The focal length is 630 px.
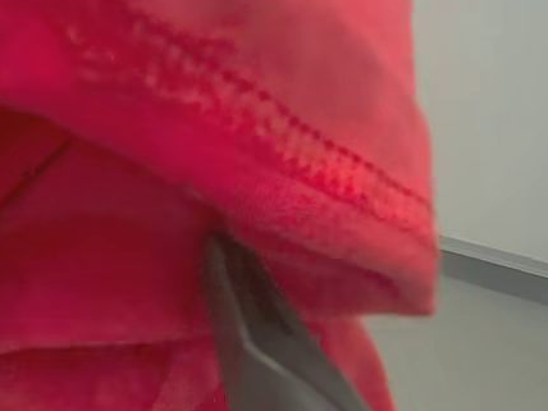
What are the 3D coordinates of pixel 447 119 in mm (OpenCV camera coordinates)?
(177, -93, 760)

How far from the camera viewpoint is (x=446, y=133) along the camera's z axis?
2.527 feet

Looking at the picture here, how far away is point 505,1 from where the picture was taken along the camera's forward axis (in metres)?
0.68

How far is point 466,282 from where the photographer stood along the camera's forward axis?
31.21 inches

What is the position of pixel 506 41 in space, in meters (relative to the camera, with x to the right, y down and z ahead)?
(0.214, -0.158, 0.693)

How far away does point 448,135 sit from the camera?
30.26 inches

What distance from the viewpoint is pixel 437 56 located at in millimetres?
729

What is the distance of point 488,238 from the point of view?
0.82 meters

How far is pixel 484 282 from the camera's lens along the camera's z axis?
0.80 m

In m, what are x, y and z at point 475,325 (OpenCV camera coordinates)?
(0.197, 0.124, 0.736)

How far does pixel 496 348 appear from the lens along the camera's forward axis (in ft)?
2.35

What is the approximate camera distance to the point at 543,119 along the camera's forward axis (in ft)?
2.36

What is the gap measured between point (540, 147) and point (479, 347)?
0.21 metres
